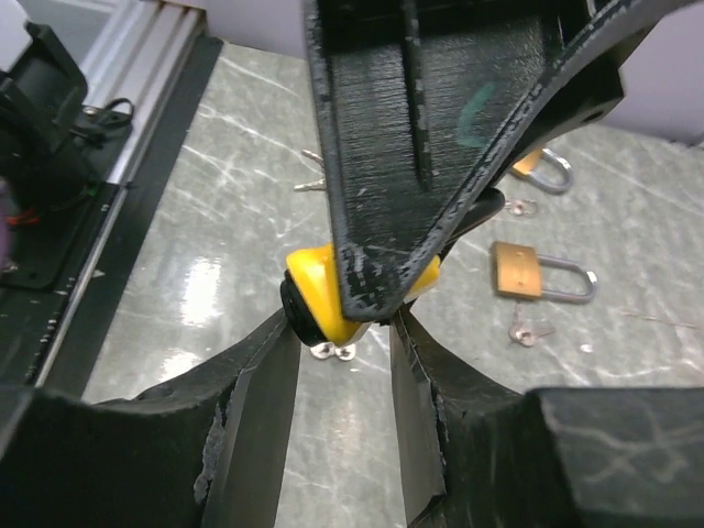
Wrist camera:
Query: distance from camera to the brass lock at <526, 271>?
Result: Close to 43.4 centimetres.
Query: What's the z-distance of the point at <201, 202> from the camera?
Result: Roughly 42.2 centimetres from the viewpoint.
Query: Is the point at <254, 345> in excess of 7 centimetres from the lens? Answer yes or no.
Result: yes
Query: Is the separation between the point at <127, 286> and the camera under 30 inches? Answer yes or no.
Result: yes
